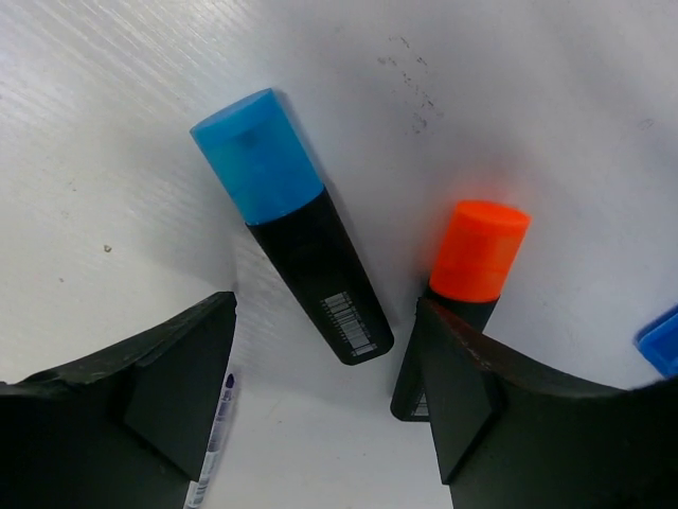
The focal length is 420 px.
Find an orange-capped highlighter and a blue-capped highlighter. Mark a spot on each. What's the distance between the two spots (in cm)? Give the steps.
Orange-capped highlighter: pixel (471, 276), depth ~ 14.1 cm
Blue-capped highlighter: pixel (291, 217), depth ~ 12.5 cm
Gap across the image ~ 6.2 cm
Depth gap = 14.1 - 12.5 = 1.6 cm
Total distance = sqrt(gap across the image**2 + depth gap**2) = sqrt(6.2**2 + 1.6**2) = 6.4 cm
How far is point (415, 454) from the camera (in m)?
0.216
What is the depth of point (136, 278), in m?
0.149
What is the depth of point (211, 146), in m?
0.116
